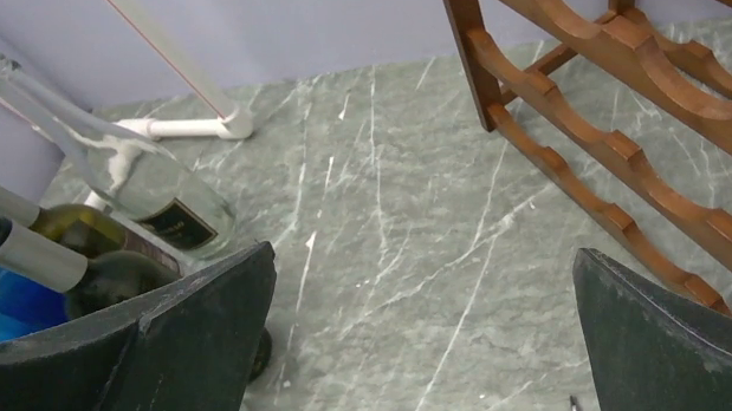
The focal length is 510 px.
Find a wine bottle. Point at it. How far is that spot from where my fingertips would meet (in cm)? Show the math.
Where the fingertips would meet: at (421, 257), depth ≈ 14.9 cm
Wine bottle: at (134, 174), depth ≈ 52.5 cm
Forward = object depth − fingertip depth = 52.5 − 14.9 = 37.6 cm
Right of the fingertips ≈ -31.0 cm
Down from the fingertips ≈ -3.8 cm
Distance = √(forward² + right² + down²) = √(37.6² + (-31.0)² + (-3.8)²) = 48.9 cm
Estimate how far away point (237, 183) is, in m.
0.696
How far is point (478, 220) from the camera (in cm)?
56.3
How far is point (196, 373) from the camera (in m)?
0.104
